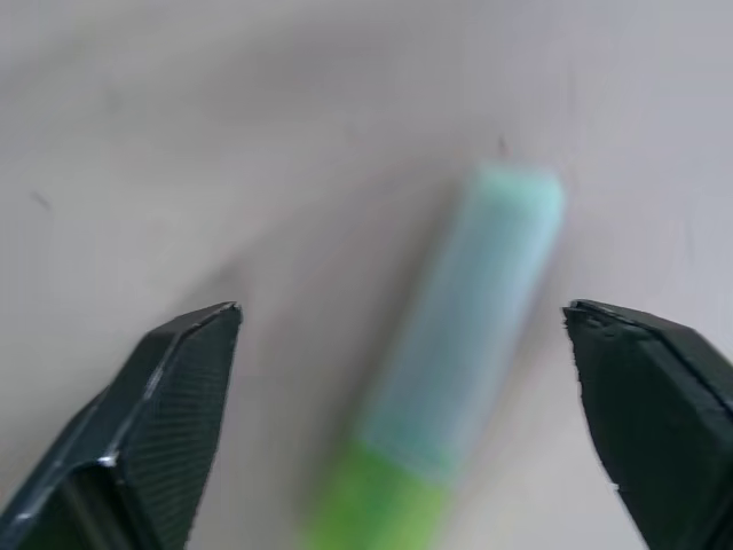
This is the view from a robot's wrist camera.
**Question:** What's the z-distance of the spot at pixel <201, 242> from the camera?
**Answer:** 4.1 inches.

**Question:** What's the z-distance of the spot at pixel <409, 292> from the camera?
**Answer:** 4.4 inches.

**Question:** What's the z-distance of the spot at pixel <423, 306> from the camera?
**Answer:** 4.3 inches.

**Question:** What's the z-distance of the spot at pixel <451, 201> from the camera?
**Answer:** 4.6 inches.

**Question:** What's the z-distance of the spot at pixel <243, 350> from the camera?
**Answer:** 4.1 inches.

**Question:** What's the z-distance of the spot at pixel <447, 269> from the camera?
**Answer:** 4.4 inches.

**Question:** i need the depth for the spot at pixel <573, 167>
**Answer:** 4.9 inches.

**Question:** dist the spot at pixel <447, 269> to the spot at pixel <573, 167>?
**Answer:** 1.9 inches.

